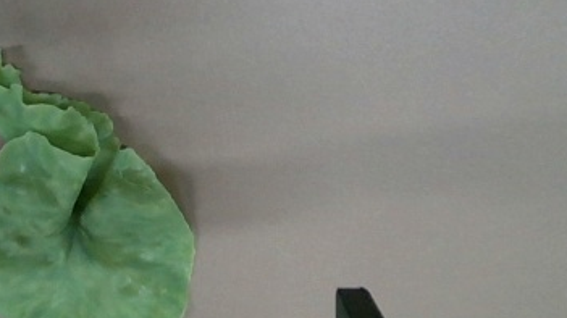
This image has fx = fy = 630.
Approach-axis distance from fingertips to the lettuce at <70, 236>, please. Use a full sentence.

The remaining forward travel before the fingers are even with the lettuce at <70, 236> is 0.089 meters.

